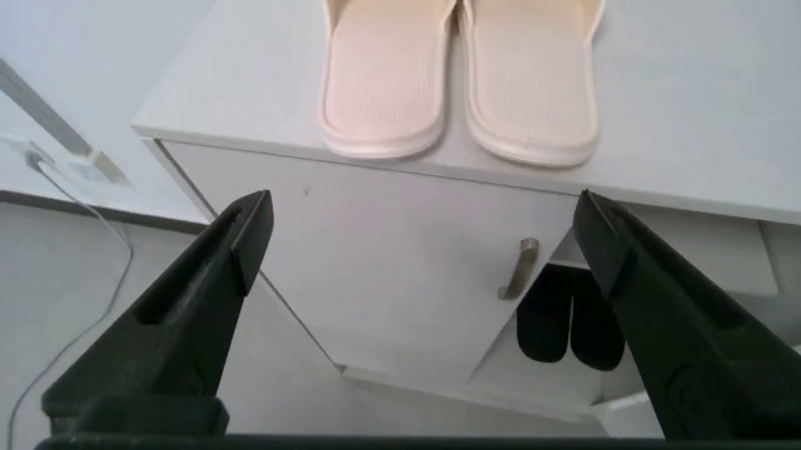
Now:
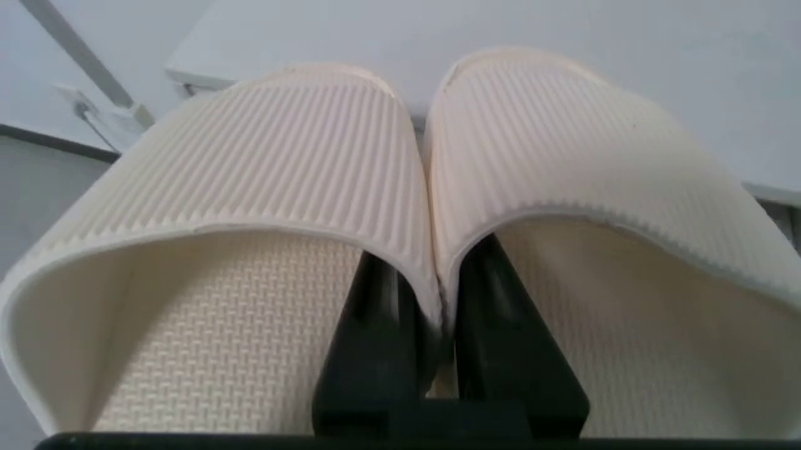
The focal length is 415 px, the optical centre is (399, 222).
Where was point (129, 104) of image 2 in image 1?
[88, 152]
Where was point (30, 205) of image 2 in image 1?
out of view
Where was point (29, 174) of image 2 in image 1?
out of view
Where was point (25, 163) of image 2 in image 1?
out of view
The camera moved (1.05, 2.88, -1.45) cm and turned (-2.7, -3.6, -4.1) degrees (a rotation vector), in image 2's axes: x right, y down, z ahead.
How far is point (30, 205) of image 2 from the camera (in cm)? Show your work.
Match in image 1: out of view, so can't triangulate
Depth ≈ 121.1 cm
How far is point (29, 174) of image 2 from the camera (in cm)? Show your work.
Match in image 1: out of view, so can't triangulate
Depth ≈ 126.0 cm
